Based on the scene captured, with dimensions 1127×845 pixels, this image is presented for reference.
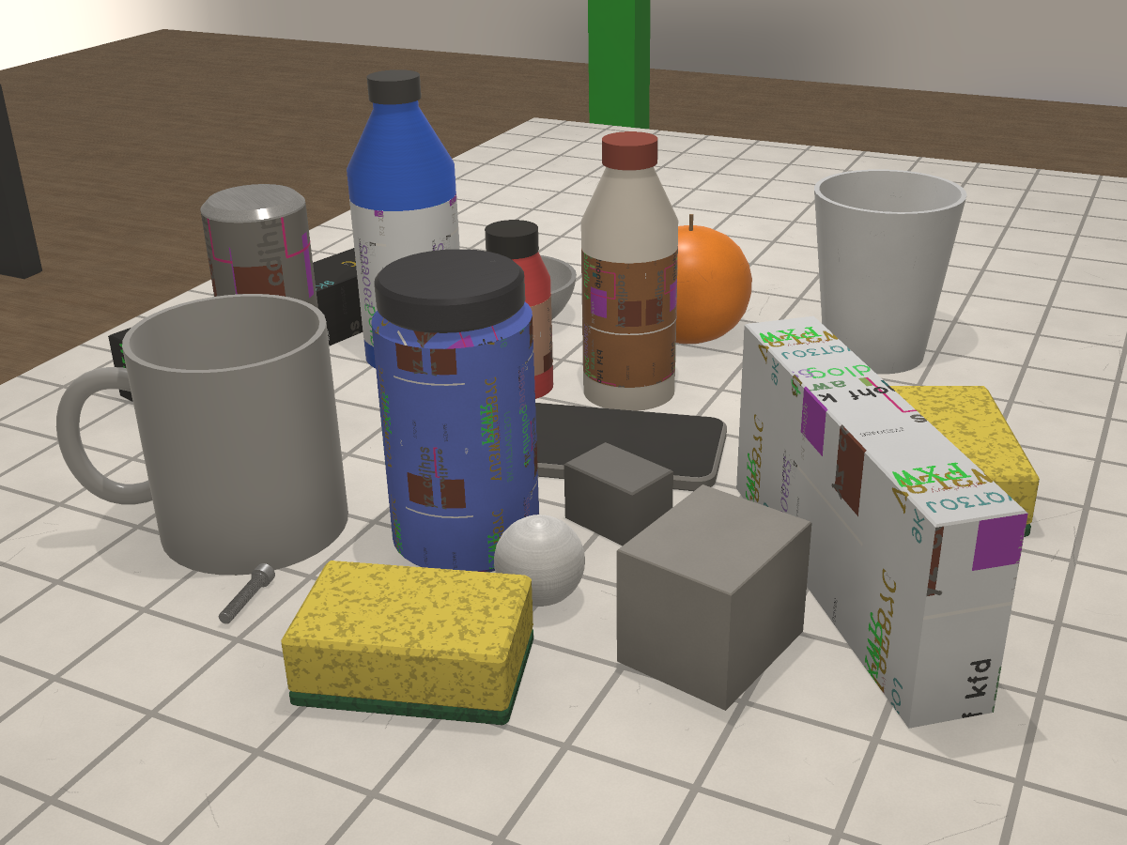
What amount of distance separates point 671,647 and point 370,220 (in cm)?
34.8

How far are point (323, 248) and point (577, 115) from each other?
383.9 centimetres

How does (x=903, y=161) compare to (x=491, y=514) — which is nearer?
(x=491, y=514)

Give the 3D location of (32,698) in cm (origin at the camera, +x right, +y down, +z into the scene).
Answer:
(-21.3, 11.1, 50.9)

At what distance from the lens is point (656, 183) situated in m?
0.68

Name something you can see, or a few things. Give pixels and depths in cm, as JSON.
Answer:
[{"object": "mug", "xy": [226, 431], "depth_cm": 55.0}, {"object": "bottle", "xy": [629, 280], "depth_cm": 68.7}]

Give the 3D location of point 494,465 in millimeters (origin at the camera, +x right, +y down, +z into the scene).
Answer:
(-30, 19, 551)

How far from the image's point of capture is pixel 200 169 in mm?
4154

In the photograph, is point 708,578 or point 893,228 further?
point 893,228

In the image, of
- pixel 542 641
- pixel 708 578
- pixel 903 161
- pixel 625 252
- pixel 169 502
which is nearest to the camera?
pixel 708 578

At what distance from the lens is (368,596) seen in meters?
0.51

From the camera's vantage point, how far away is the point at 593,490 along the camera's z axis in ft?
1.96

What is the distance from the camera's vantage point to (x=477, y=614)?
0.50m

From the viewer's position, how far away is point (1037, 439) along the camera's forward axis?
68.3cm

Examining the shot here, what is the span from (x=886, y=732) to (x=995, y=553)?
0.272 feet

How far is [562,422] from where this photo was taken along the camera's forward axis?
2.282ft

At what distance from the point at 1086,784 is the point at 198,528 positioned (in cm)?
38.1

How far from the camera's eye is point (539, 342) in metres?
0.73
